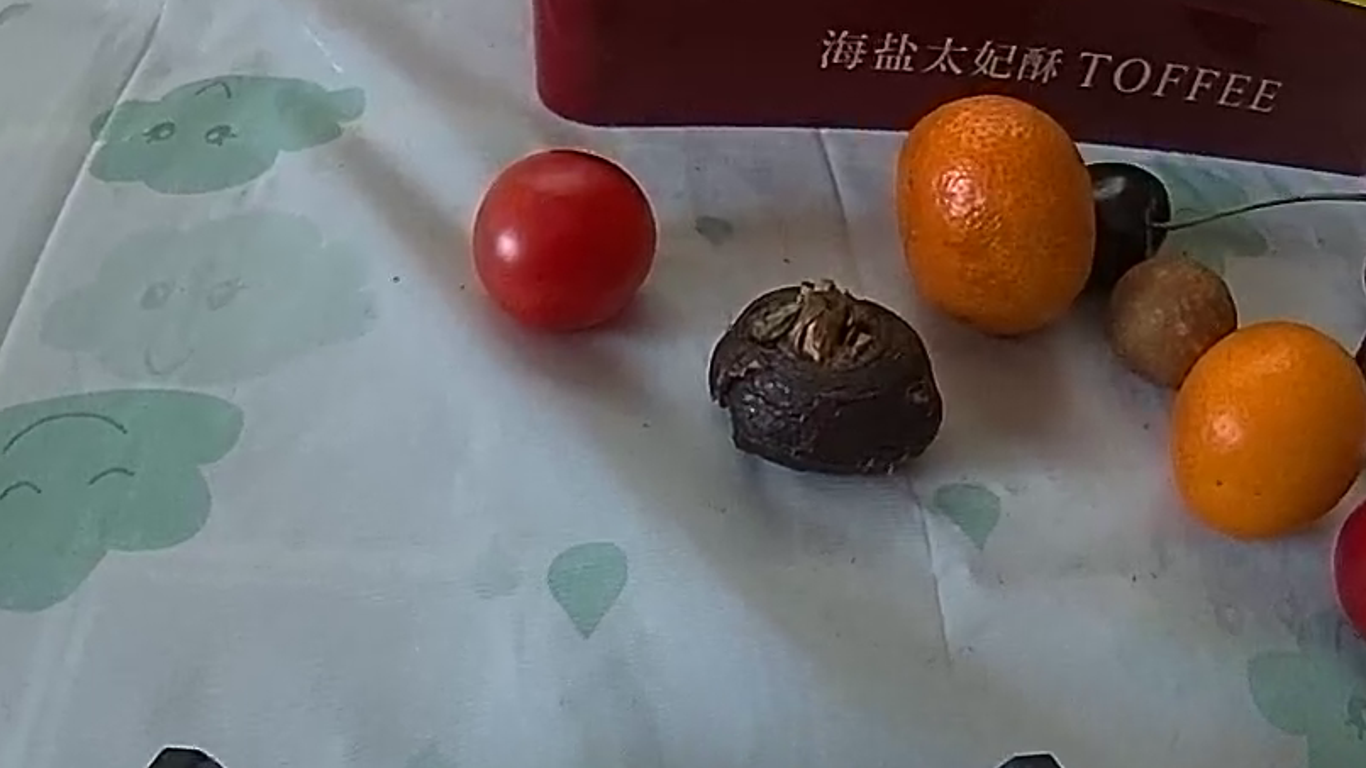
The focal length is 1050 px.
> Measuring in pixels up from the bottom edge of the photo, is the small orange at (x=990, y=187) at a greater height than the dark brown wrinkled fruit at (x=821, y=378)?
yes
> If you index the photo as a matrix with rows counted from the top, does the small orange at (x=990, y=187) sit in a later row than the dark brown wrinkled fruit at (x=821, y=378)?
no
